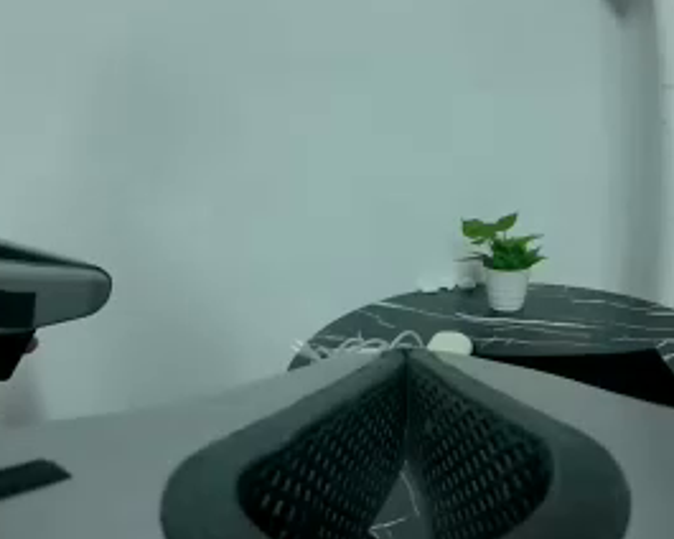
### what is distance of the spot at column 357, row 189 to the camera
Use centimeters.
86.6 cm

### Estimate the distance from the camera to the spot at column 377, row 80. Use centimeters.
80.0 cm

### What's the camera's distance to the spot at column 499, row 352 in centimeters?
64.1 cm

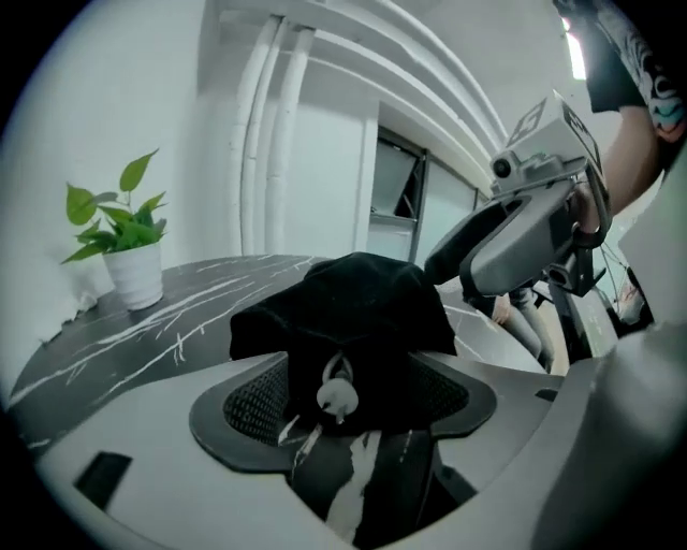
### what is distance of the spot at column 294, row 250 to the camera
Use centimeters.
91.6 cm

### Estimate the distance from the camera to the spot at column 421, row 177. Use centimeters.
156.4 cm

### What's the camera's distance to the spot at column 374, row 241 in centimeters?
159.6 cm

